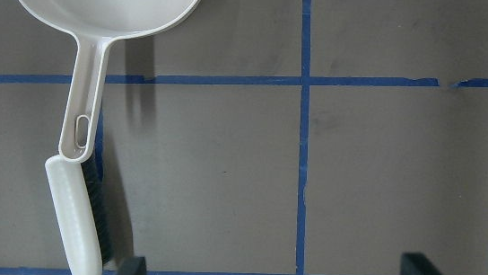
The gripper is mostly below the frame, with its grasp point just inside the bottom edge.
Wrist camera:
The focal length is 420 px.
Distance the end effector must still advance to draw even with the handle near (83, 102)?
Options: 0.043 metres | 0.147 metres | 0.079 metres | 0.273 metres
0.273 metres
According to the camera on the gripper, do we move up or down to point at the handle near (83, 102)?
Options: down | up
up
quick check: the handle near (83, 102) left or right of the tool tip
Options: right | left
left
